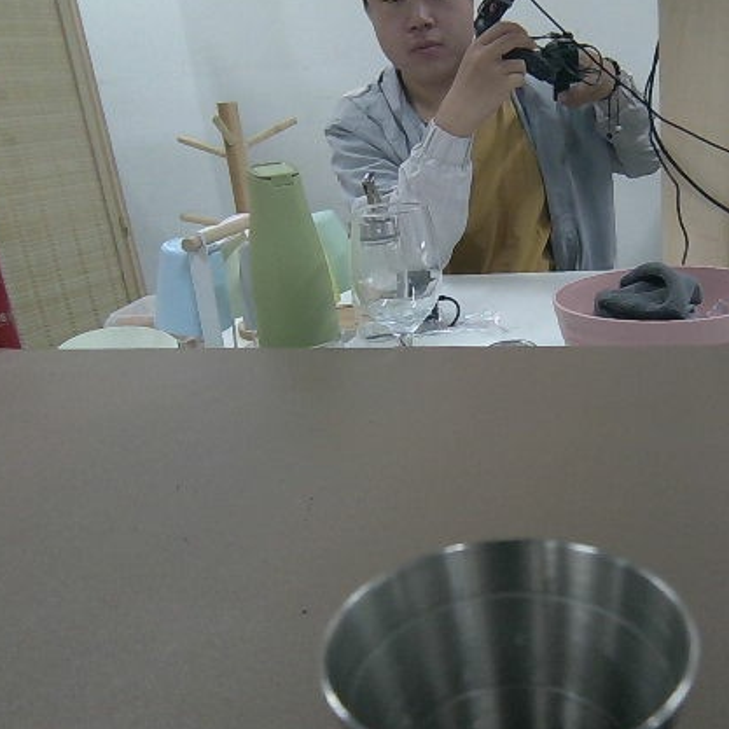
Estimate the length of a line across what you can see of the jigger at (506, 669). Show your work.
Physical span ~ 4.7 cm
Endpoints: (324, 669), (694, 669)
Apparent span = 694 - 324 = 370 px
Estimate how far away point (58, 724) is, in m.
0.261
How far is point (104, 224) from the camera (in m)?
1.842
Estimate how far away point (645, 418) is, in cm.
44.9
